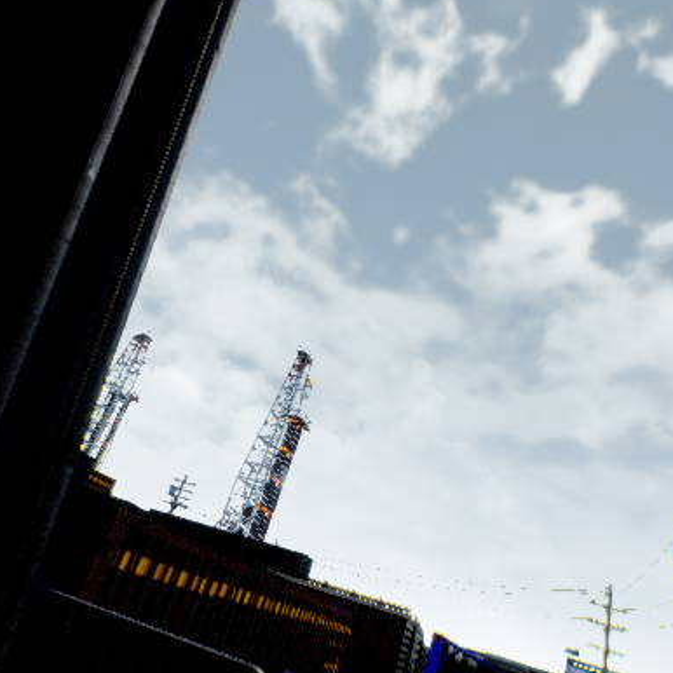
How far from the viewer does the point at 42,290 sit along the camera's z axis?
2.16 meters

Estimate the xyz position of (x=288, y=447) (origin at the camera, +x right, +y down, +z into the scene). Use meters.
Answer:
(-6.60, 15.48, 78.13)

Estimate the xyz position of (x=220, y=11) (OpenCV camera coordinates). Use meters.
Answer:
(-0.51, -1.44, 2.50)

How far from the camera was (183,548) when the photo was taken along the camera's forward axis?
247 inches

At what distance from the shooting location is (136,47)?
2.41m

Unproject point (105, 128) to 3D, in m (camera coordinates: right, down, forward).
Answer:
(-0.94, -0.85, 2.32)

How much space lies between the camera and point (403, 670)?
21337 mm

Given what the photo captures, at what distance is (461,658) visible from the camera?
419 inches

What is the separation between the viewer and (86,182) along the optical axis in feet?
7.46

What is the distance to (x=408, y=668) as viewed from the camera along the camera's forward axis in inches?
896

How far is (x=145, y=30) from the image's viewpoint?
2448 millimetres

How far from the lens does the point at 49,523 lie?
2031 millimetres
